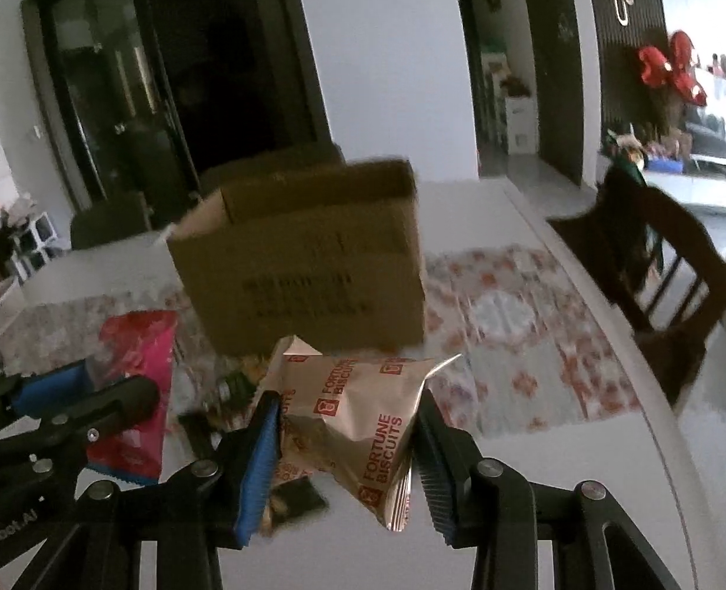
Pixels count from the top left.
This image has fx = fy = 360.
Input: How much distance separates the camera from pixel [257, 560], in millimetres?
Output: Approx. 197 millimetres
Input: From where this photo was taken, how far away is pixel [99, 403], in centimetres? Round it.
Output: Approx. 10 centimetres
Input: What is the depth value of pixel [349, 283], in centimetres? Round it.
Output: Approx. 31 centimetres
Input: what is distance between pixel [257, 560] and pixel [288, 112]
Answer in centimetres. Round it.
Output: Approx. 164 centimetres
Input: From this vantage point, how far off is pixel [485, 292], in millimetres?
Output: Approx. 407 millimetres
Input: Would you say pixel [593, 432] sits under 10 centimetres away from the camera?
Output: No
